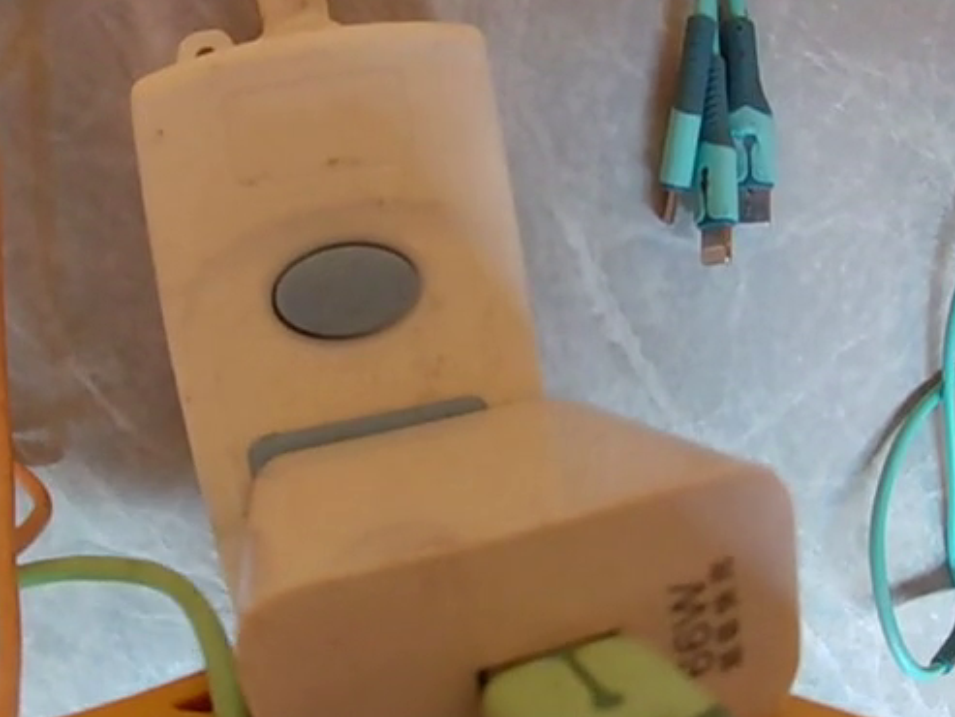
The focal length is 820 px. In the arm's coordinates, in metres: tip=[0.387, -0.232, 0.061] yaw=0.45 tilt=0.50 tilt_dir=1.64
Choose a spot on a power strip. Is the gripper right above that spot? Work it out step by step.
Power strip: pixel (328, 183)
Going straight down, the gripper lands at: (468, 678)
Error right in the picture ≈ -0.016 m
Error up in the picture ≈ 0.060 m
Picture right, in the arm's axes = (cos(yaw), sin(yaw)) = (cos(0.45), sin(0.45)) = (0.900, 0.435)
Picture up, in the arm's axes = (-sin(yaw), cos(yaw)) = (-0.435, 0.900)
Move = error right * picture right + error up * picture up = -0.016 * (0.900, 0.435) + 0.060 * (-0.435, 0.900) = (-0.041, 0.047) m
New position = tip + move = (0.387, -0.232) + (-0.041, 0.047) = (0.346, -0.185) m
Length of the move = sqrt((-0.041)^2 + 0.047^2) = 0.062 m
Lined up (within 0.02 m)? 0.062 >= 0.02, so no
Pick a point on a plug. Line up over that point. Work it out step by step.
Plug: pixel (520, 570)
Going straight down, the gripper lands at: (468, 678)
Error right in the picture ≈ -0.003 m
Error up in the picture ≈ 0.026 m
Picture right, in the arm's axes = (cos(yaw), sin(yaw)) = (cos(0.45), sin(0.45)) = (0.900, 0.435)
Picture up, in the arm's axes = (-sin(yaw), cos(yaw)) = (-0.435, 0.900)
Move = error right * picture right + error up * picture up = -0.003 * (0.900, 0.435) + 0.026 * (-0.435, 0.900) = (-0.014, 0.022) m
New position = tip + move = (0.387, -0.232) + (-0.014, 0.022) = (0.373, -0.210) m
Length of the move = sqrt((-0.014)^2 + 0.022^2) = 0.026 m
Lined up already (within 0.02 m)? 0.026 >= 0.02, so no
